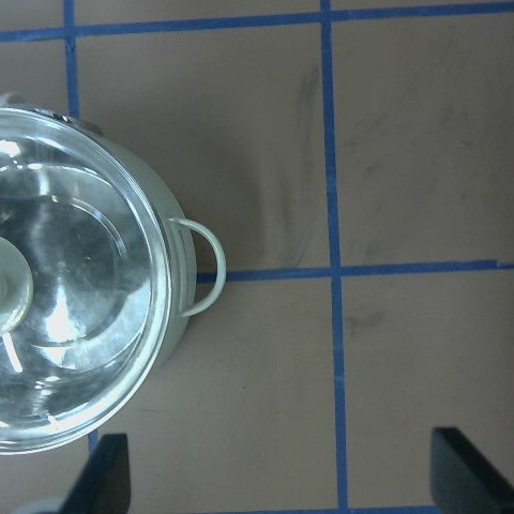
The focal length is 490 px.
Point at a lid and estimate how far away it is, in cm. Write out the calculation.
Position in the image: (6, 329)
Edges: (32, 111), (32, 450)
Apparent size = 450 - 111 = 339 px
Actual size ~ 24.5 cm
Distance from the camera = focal length * actual size / apparent size = 490 * 24.5 / 339 = 35.4 cm
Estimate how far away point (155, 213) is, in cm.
34.3
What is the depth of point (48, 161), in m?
0.366
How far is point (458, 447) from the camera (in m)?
0.130
